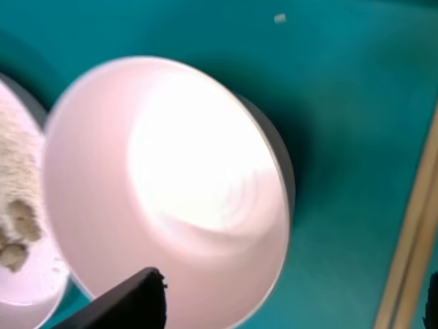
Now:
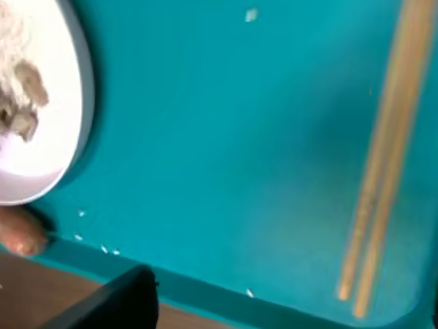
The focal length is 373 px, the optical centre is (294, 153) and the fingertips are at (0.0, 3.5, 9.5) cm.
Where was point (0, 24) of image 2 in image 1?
out of view
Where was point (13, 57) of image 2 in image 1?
[8, 194]
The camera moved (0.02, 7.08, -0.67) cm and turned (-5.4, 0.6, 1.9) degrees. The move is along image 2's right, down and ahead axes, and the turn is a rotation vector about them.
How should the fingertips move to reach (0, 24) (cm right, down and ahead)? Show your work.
In image 1: out of view, so can't triangulate
Estimated depth ≈ 23.0 cm
Right of the camera ≈ -18.4 cm
Down from the camera ≈ -8.0 cm
Offset = (right, down, depth) − fingertips = (-18.4, -8.0, 23.0) − (0.0, 3.5, 9.5) = (-18.4, -11.5, 13.5) cm
Between the fingers? no
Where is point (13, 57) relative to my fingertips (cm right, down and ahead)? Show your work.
In image 1: (8, 194)
Lens distortion: small
With the camera's turn undone = (8, 194) rotated by (5.4, -0.6, -1.9) degrees = (5, 168)
Disparity in y = 168 − 57 = 111 px
Pixels from centre = 168 − 153 = 15 px
Depth = (focal length × move down − pixels from centre × move ahead) ÷ disparity = (373 × 7.08 − 15 × (-0.67)) ÷ 111 = (2640.84 − (-10.05)) ÷ 111 = 2650.89 ÷ 111 = 23.9 cm
Right of the camera ≈ -18.3 cm
Down from the camera ≈ -6.2 cm
Offset = (right, down, depth) − fingertips = (-18.3, -6.2, 23.9) − (0.0, 3.5, 9.5) = (-18.3, -9.7, 14.4) cm
Between the fingers? no
